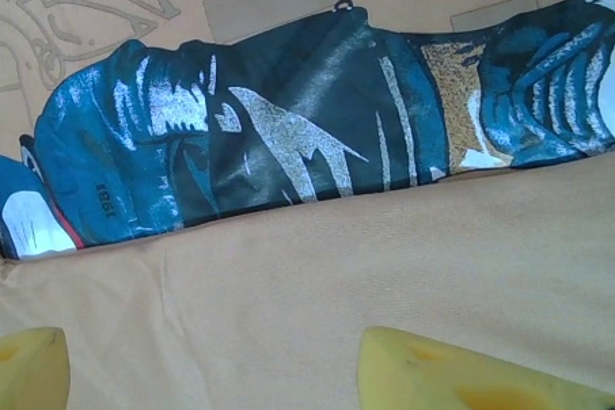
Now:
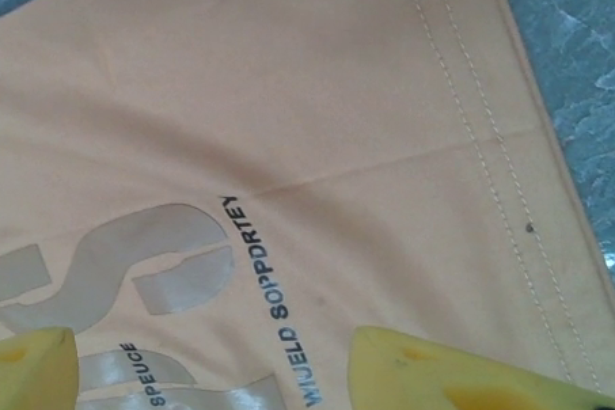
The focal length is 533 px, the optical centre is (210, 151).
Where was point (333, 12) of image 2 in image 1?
out of view
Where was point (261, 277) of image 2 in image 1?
out of view
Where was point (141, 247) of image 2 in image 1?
out of view
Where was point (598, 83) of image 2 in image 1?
out of view
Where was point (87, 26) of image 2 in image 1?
out of view
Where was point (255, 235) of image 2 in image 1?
out of view
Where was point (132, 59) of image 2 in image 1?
out of view
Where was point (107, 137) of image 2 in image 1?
out of view
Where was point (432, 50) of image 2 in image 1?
out of view
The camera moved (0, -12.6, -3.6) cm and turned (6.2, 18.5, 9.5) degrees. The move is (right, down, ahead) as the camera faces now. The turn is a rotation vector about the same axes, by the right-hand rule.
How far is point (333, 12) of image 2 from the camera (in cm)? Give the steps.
In image 1: out of view, so can't triangulate
Depth: about 15.0 cm
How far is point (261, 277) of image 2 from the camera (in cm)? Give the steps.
In image 1: out of view, so can't triangulate
Depth: about 17.7 cm
